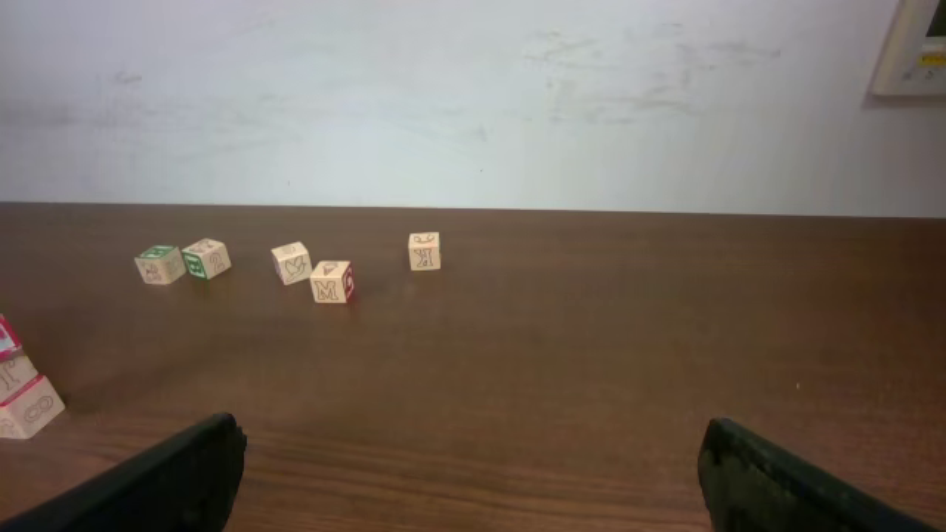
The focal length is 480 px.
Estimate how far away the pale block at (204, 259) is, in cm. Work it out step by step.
True size ≈ 4.4 cm
Edges: (187, 268), (225, 249)
Size in pixels = sqrt((225 - 187)^2 + (268 - 249)^2) = 42 px
Distance from the camera = focal length * true size / size in pixels = 480 * 4.4 / 42 = 50.3 cm
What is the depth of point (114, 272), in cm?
52.1
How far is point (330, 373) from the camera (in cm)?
36.6
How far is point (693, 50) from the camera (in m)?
0.509
